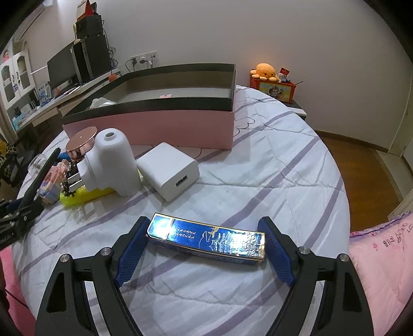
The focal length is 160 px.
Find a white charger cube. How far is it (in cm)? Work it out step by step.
Location: (168, 170)
Edge pixels: (151, 184), (185, 153)
Span in the image = √((185 - 151)² + (184 - 153)²) = 46 px
Actual span ≈ 3.9 cm
Distance = focal length × actual span / span in the image = 160 × 3.9 / 46 = 13.6 cm
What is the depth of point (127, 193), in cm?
13.2
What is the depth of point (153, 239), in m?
0.094
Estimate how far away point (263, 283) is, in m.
0.079
